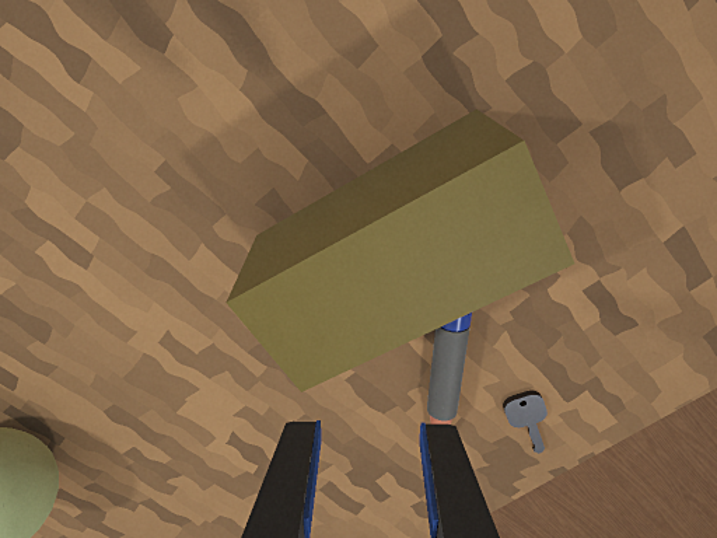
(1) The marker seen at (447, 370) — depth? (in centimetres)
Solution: ~22.8cm
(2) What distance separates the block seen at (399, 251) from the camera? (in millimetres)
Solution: ~151mm
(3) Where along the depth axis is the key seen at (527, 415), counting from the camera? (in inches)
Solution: ~10.2in
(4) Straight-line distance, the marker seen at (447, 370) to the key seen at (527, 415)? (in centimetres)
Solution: ~6.7cm
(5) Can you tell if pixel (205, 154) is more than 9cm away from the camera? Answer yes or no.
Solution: yes
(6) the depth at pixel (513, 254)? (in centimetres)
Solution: ~15.2cm
